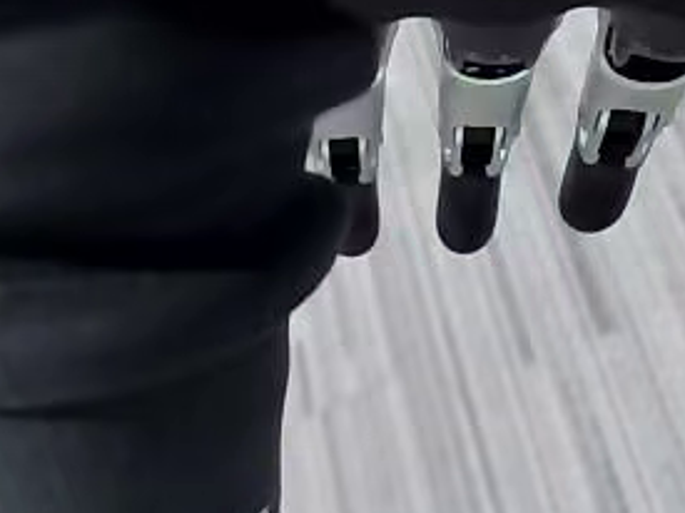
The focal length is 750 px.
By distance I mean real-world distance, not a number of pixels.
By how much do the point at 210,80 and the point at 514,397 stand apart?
2.222 feet

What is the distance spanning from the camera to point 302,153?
5.8 centimetres

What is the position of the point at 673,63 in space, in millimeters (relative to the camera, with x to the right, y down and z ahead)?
(46, -26, 111)

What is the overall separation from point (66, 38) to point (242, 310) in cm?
1.9

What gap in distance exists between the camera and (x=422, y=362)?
77.1 centimetres

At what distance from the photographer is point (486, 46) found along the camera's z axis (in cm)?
13.0

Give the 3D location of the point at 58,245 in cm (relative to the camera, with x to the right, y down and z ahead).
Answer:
(-1.8, -0.1, 4.9)

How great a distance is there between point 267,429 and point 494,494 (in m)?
0.647

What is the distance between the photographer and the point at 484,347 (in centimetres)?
73.4

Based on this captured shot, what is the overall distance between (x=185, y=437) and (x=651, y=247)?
691mm

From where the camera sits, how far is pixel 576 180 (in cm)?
17.0

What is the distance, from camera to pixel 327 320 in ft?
2.873

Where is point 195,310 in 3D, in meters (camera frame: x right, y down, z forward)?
(-0.010, 0.004, 0.050)

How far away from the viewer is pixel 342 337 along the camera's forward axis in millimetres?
852

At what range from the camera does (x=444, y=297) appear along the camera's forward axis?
2.595 feet

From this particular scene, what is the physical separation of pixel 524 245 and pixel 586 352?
0.452ft

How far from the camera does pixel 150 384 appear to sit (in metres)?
0.050
